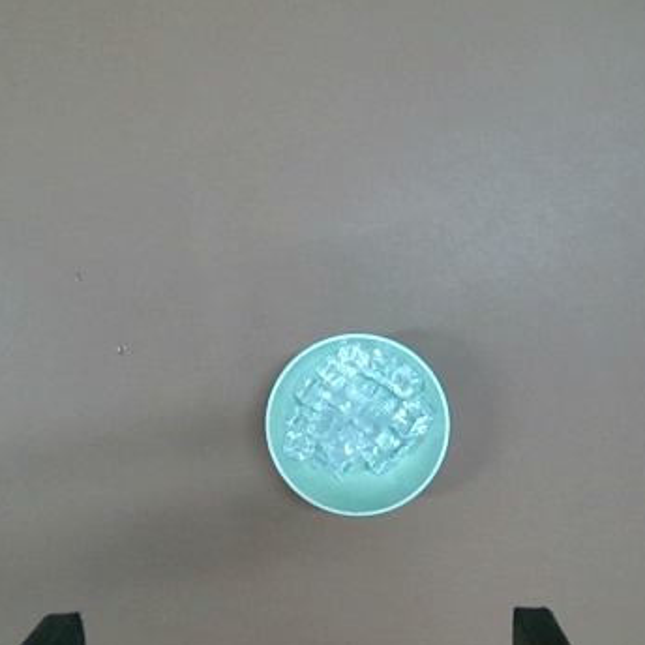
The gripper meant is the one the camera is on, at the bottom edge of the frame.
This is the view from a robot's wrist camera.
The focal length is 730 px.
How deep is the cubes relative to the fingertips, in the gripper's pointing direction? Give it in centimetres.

39.0 cm

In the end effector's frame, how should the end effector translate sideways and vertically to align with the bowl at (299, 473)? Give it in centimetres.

left by 2.2 cm and down by 7.1 cm

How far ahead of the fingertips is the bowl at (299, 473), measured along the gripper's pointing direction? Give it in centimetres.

38.0 cm

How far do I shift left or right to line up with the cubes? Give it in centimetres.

right by 2.2 cm

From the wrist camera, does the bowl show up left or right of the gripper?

left

